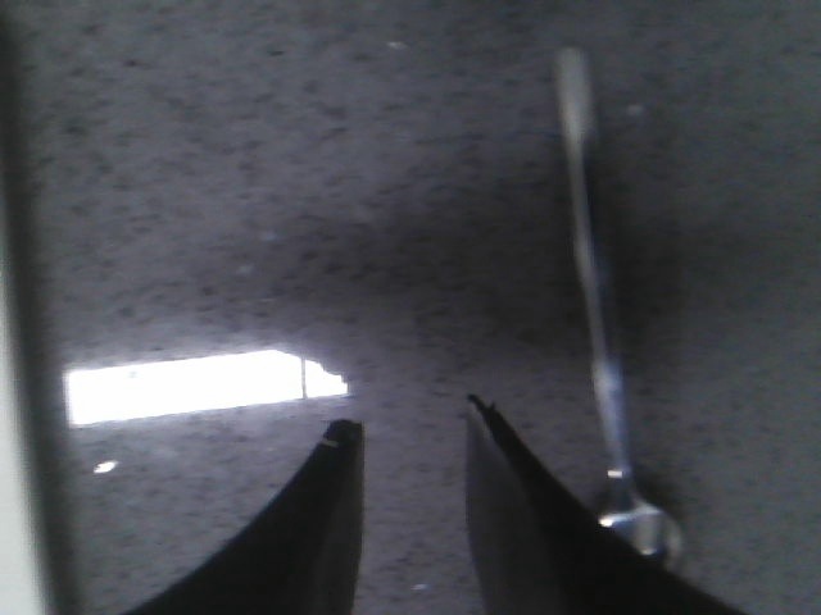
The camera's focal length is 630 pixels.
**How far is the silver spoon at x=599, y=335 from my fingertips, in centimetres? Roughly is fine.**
Close to 10 centimetres.

